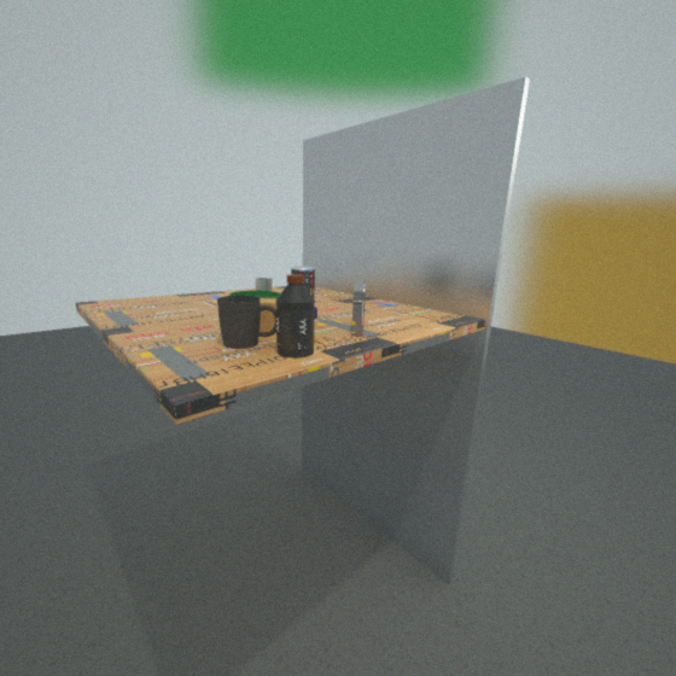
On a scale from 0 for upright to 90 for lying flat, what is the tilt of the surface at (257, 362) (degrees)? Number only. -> 90
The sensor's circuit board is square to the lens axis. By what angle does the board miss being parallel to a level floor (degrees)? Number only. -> 74
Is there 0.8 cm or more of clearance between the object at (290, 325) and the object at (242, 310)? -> yes
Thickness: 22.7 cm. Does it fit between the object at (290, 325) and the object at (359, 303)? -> no
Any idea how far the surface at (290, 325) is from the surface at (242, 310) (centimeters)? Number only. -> 9.8
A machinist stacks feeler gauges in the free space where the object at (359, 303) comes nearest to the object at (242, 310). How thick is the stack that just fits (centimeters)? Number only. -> 16.1
